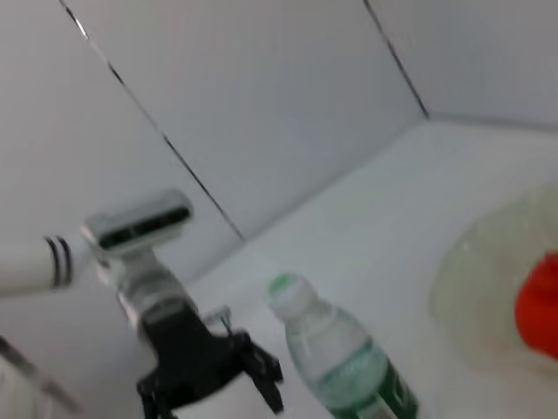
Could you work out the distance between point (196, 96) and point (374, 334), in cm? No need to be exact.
Just about 50 cm.
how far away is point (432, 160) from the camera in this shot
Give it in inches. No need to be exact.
The camera is 32 in from point (432, 160).
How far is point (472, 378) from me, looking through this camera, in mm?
Roughly 433 mm from the viewpoint.
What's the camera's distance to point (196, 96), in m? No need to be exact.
0.86 m.
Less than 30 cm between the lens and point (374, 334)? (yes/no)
No
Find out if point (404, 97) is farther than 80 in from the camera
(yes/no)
No
